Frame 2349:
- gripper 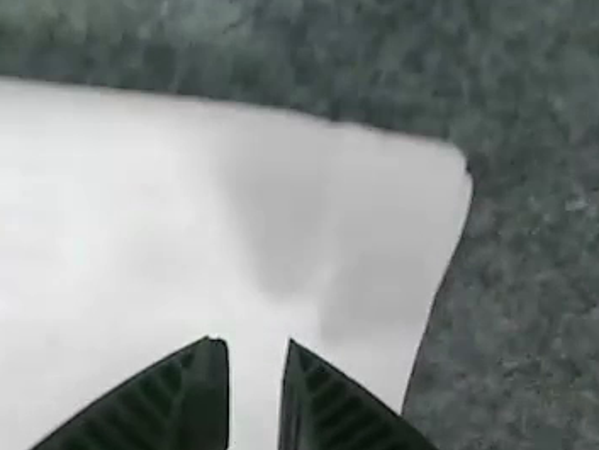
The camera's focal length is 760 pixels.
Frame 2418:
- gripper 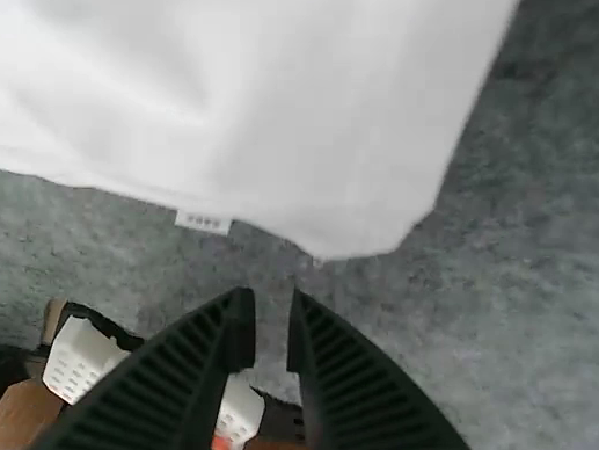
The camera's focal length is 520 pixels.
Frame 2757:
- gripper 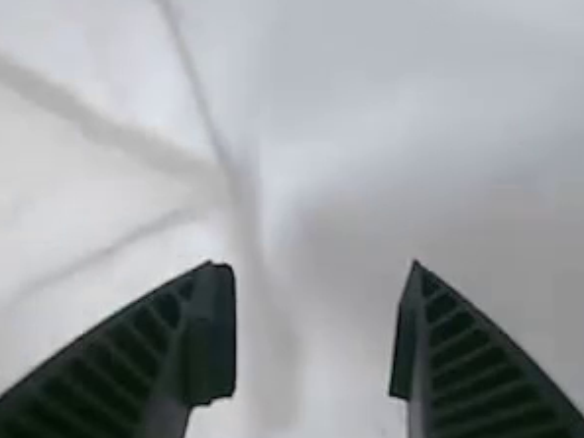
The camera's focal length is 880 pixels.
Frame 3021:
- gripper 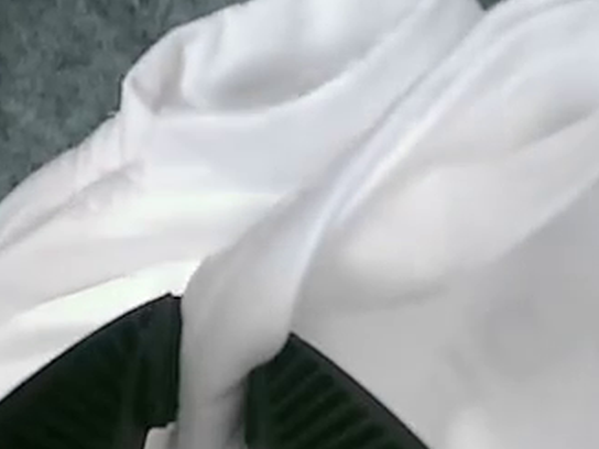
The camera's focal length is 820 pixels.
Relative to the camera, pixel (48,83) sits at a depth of 6.0 in.
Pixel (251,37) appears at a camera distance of 5.6 in.
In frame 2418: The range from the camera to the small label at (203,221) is 6.5 in.
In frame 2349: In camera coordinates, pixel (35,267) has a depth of 5.8 in.
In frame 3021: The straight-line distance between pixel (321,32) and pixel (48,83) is 2.1 in.
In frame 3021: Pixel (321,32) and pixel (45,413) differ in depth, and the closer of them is pixel (45,413).
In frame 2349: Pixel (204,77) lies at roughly 5.2 in from the camera.
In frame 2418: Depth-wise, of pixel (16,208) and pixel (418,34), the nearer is pixel (418,34).
